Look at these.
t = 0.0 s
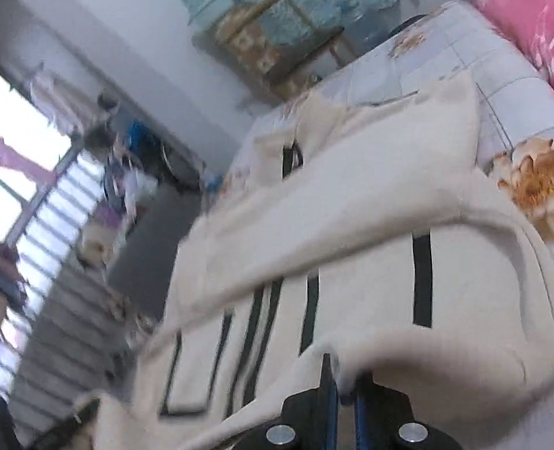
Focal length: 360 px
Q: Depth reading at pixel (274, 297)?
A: 358 mm.
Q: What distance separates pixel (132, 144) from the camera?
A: 2091 mm.
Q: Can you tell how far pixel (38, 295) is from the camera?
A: 2080 mm.
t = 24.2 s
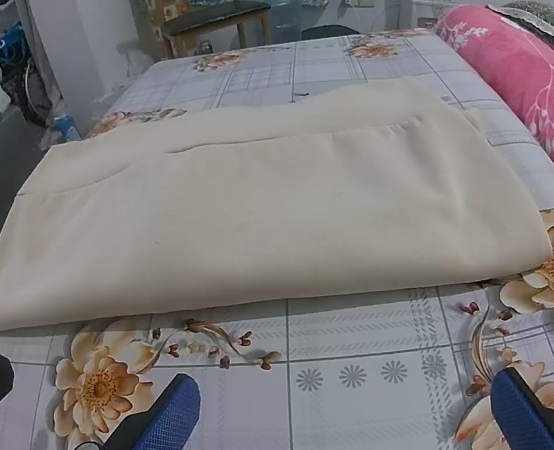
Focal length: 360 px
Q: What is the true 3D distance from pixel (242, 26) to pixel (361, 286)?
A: 1691 mm.
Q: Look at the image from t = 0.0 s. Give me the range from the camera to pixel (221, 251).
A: 486 mm.
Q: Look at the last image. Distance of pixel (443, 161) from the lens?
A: 265 mm.
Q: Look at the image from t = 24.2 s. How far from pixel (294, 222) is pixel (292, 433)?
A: 134 mm.
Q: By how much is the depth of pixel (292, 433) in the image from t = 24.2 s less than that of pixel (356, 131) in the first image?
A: 278 mm.
